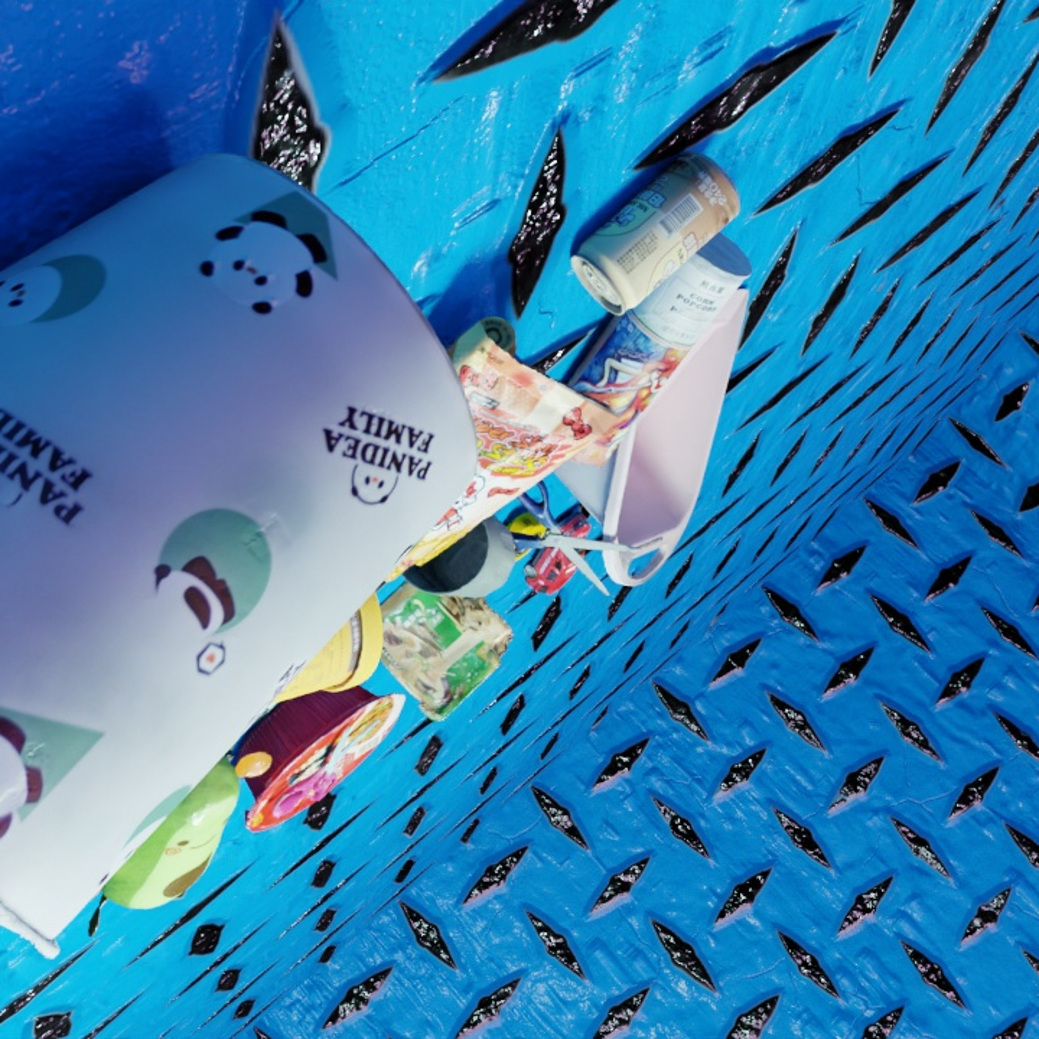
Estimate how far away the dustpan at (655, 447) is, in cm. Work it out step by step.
Opposite edges: (561, 482), (748, 295)
Real size across the view ≈ 25.1 cm
Size in pixels = √((748 - 561)² + (482 - 295)²) = 264 px
Focal length ≈ 1320 px
Depth = focal length × real size / size in pixels = 1320 × 25.1 / 264 = 125.5 cm
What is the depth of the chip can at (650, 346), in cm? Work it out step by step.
Opposite edges: (729, 239), (596, 402)
Real size across the view ≈ 17.3 cm
Size in pixels = √((729 - 596)² + (402 - 239)²) = 210 px
Depth = focal length × real size / size in pixels = 1320 × 17.3 / 210 = 108.7 cm
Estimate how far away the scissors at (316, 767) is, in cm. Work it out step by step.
Opposite edges: (270, 817), (362, 731)
Real size across the view ≈ 11.9 cm
Size in pixels = √((362 - 270)² + (817 - 731)²) = 126 px
Depth = focal length × real size / size in pixels = 1320 × 11.9 / 126 = 124.7 cm
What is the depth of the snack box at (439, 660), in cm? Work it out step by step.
Opposite edges: (392, 593), (480, 685)
Real size across the view ≈ 12.3 cm
Size in pixels = √((480 - 392)² + (685 - 593)²) = 127 px
Depth = focal length × real size / size in pixels = 1320 × 12.3 / 127 = 127.8 cm
